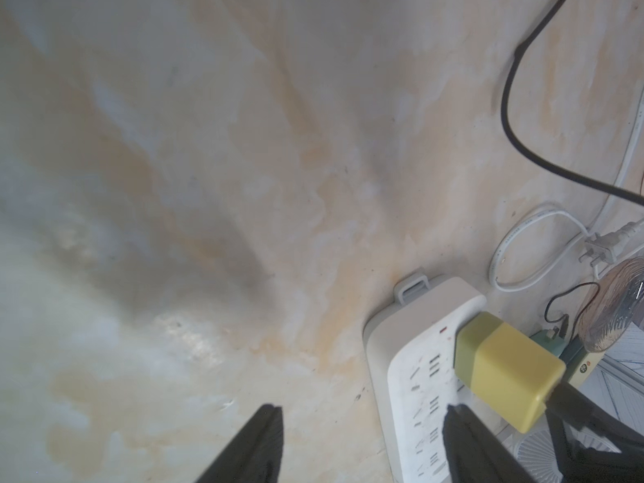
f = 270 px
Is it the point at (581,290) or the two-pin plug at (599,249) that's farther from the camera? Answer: The point at (581,290)
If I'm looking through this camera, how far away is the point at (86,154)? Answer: About 76 millimeters
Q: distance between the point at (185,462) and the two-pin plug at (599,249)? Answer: About 374 millimeters
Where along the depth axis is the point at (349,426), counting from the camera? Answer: About 186 millimeters
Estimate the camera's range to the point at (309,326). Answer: About 133 millimeters
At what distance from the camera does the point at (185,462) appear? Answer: About 133 millimeters
